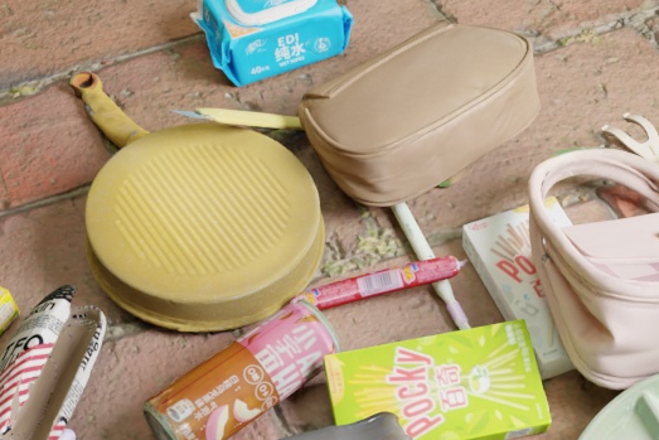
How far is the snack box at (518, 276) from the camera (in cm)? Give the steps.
Edges: (507, 210), (561, 374)
Real span ≈ 13.9 cm
Span in pixels = √((561 - 507)² + (374 - 210)²) = 173 px
Focal length ≈ 1160 px
Depth = focal length × real span / span in pixels = 1160 × 13.9 / 173 = 93.2 cm
